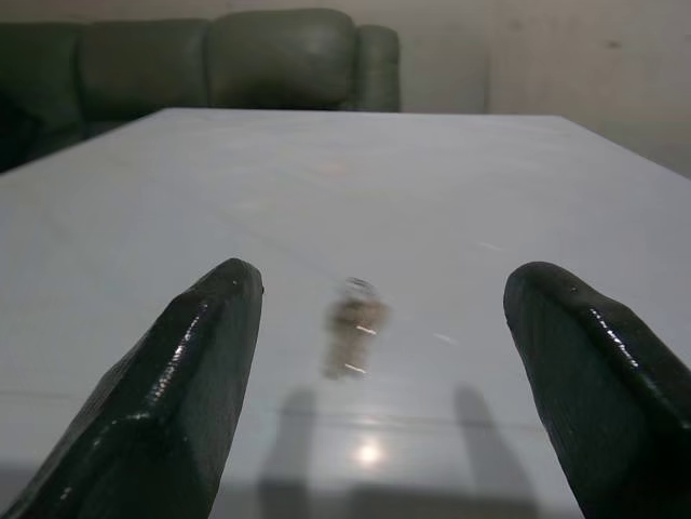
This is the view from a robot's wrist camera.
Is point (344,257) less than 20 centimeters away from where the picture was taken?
No
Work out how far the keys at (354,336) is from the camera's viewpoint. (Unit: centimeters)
Roughly 24.7 centimeters
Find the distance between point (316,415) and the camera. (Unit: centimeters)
Roughly 20.1 centimeters
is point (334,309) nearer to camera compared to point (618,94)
Yes
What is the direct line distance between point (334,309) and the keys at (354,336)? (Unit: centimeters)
Roughly 2.9 centimeters
